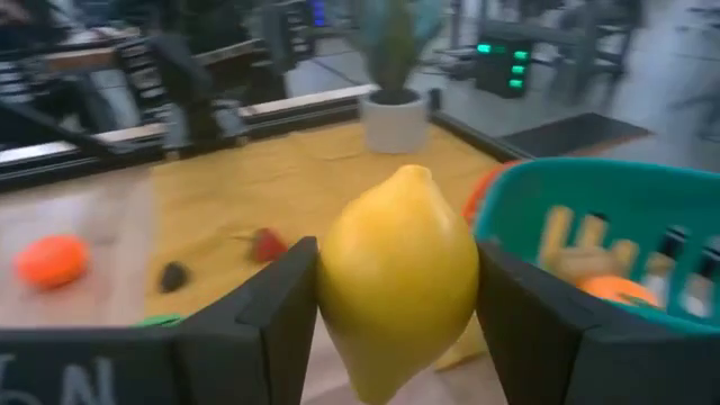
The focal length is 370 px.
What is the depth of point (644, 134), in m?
2.555
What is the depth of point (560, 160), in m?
0.294
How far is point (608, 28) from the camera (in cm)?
308.2
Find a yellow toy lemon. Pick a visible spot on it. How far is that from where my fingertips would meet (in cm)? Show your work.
Where the fingertips would meet: at (392, 263), depth ≈ 10.9 cm
Yellow toy lemon: at (396, 281), depth ≈ 8.4 cm
Forward = object depth − fingertip depth = 8.4 − 10.9 = -2.5 cm
Right of the fingertips ≈ -0.2 cm
Down from the fingertips ≈ 0.0 cm
Distance = √(forward² + right² + down²) = √((-2.5)² + (-0.2)² + 0.0²) = 2.5 cm
